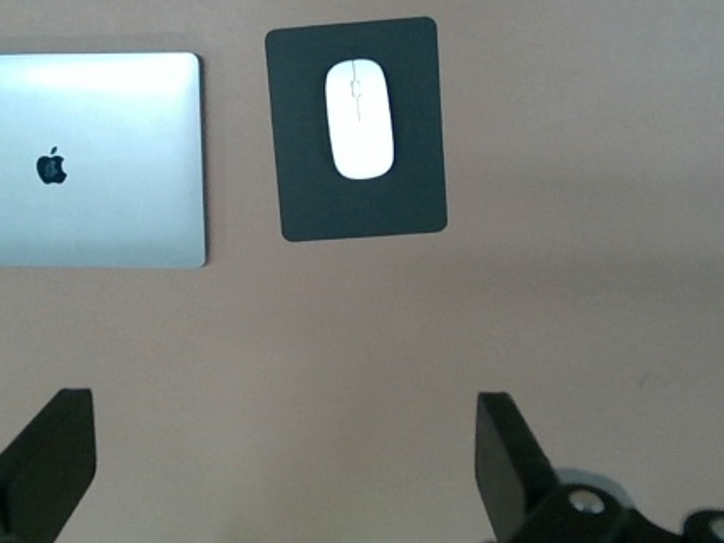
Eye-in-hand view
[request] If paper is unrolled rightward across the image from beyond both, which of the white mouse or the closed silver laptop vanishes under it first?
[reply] The closed silver laptop
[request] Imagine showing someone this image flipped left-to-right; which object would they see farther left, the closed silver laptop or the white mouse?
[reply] The white mouse
